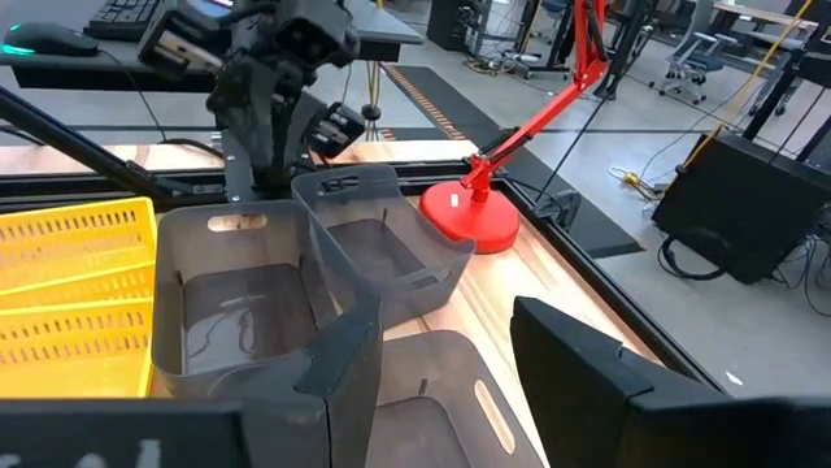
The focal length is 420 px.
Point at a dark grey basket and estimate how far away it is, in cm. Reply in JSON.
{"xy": [403, 254], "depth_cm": 53.8}
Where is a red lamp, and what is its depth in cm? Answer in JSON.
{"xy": [469, 209], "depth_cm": 60.0}
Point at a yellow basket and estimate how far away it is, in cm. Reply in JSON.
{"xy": [75, 345], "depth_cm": 34.6}
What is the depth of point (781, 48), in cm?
238.3
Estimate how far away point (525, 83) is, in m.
4.186
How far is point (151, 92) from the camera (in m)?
0.768
